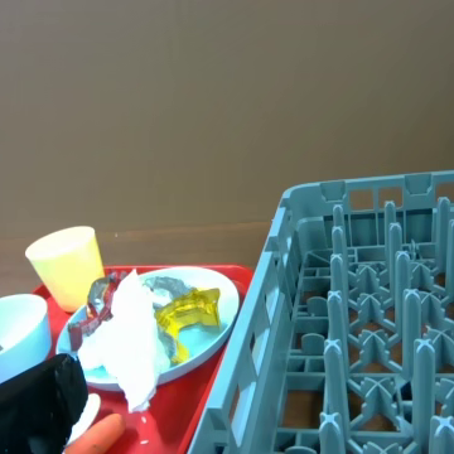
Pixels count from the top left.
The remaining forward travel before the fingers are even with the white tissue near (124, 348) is 19 cm.
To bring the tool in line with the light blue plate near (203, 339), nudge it left.
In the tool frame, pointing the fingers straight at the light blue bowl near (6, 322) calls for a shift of 28 cm to the left and 20 cm down.
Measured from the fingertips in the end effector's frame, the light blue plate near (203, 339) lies 7 cm to the left, 19 cm down and 23 cm forward.
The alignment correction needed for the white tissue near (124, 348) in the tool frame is 13 cm to the left and 16 cm down.
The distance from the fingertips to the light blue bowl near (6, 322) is 44 cm.
